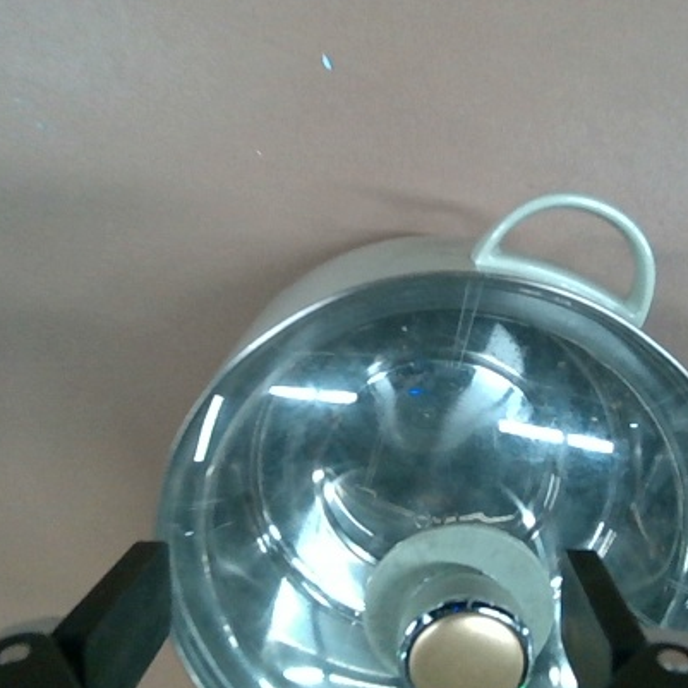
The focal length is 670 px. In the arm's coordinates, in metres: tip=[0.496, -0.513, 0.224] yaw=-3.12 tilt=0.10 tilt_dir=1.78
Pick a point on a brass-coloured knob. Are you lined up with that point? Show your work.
Brass-coloured knob: pixel (462, 661)
Spot straight below the gripper: (383, 364)
Gap right in the picture ≈ 0.028 m
Gap up in the picture ≈ -0.050 m
Picture right, in the arm's axes = (cos(yaw), sin(yaw)) = (cos(-3.12), sin(-3.12)) = (-1.000, -0.022)
Picture up, in the arm's axes = (-sin(yaw), cos(yaw)) = (0.022, -1.000)
Move = gap right × picture right + gap up × picture up = 0.028 × (-1.000, -0.022) + (-0.050) × (0.022, -1.000) = (-0.029, 0.049) m
New position = tip + move = (0.496, -0.513) + (-0.029, 0.049) = (0.467, -0.464) m
Length of the move = √((-0.029)² + 0.049²) = 0.057 m
Lined up (within 0.02 m)? 0.057 ≥ 0.02, so no
